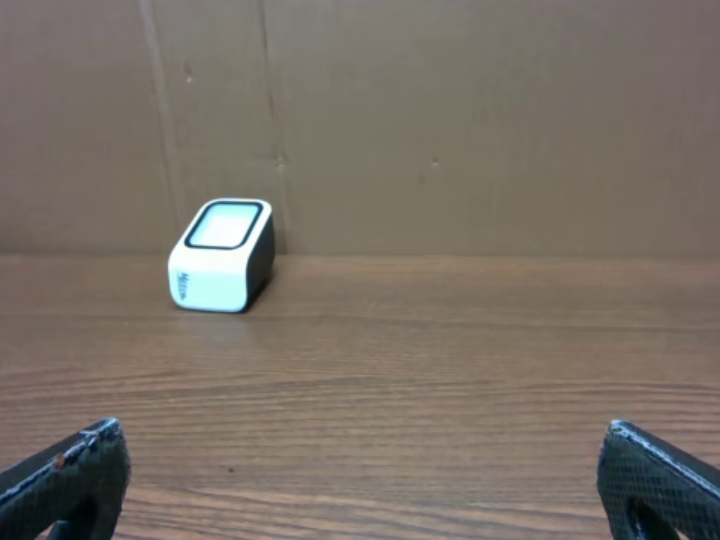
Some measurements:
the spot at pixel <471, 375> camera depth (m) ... 0.41
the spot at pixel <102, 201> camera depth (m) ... 0.66
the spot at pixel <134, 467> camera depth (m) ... 0.33
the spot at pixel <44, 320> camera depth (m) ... 0.52
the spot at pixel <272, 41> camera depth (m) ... 0.56
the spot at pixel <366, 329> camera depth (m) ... 0.48
